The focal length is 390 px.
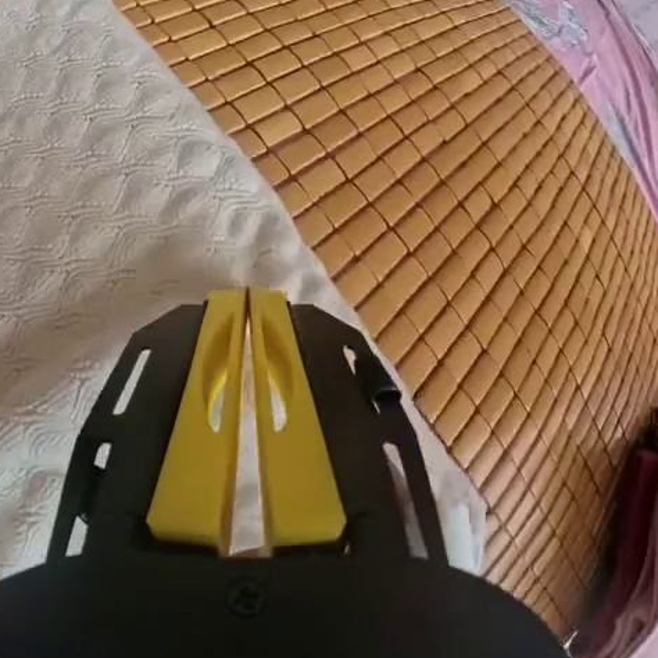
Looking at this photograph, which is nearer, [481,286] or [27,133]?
[27,133]

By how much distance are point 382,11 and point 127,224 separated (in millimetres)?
327

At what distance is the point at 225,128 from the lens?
21.7 centimetres

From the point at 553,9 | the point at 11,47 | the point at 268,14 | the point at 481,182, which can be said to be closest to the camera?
the point at 11,47

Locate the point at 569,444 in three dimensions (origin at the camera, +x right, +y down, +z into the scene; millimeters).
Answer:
(222, 106, 319)

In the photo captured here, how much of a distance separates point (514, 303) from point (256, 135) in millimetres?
237

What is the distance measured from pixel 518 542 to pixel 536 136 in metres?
0.387

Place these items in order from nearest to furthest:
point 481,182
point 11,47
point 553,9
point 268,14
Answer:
point 11,47 < point 268,14 < point 481,182 < point 553,9

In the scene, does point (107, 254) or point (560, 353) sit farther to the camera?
point (560, 353)

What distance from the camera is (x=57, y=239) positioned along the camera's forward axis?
166 millimetres

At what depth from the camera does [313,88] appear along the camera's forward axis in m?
0.251

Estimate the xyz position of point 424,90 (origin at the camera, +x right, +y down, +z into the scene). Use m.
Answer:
(0.092, -0.204, 0.303)

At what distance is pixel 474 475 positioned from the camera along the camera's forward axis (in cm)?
26.5

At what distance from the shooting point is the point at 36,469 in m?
0.146

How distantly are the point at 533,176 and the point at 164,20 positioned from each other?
357 millimetres

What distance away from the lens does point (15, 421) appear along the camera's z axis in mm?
144

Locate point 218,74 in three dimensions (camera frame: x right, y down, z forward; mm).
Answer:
(-69, -172, 220)

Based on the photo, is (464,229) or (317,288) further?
(464,229)

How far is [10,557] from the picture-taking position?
0.131m

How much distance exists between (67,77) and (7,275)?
122 mm

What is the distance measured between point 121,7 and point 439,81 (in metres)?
0.282

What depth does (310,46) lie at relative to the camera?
25.7 centimetres

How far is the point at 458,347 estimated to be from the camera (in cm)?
27.3
